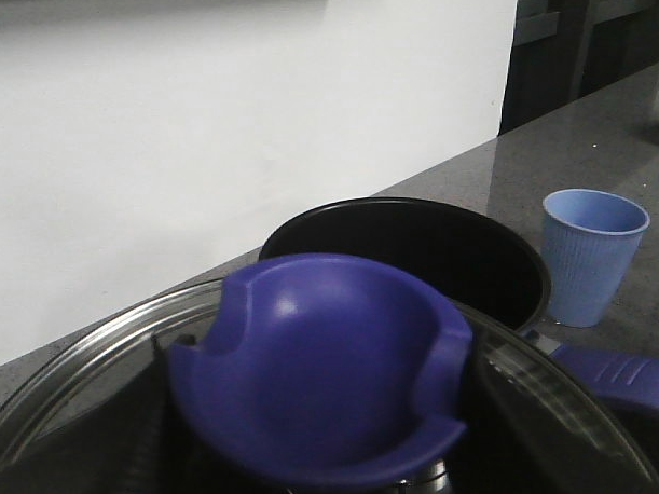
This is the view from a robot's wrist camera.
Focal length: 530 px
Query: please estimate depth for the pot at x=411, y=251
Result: 41.6 cm
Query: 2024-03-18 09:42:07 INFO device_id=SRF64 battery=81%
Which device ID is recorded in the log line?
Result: The device ID is SRF64
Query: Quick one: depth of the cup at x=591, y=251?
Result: 42.6 cm
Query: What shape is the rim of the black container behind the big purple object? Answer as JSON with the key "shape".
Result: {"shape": "round"}
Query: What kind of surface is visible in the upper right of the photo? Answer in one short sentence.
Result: It is a flat grey surface, like a countertop.
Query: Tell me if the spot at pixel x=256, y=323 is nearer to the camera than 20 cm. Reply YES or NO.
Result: YES
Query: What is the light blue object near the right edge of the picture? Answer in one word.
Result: Cup
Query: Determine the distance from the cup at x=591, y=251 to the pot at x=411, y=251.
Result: 14.3 cm
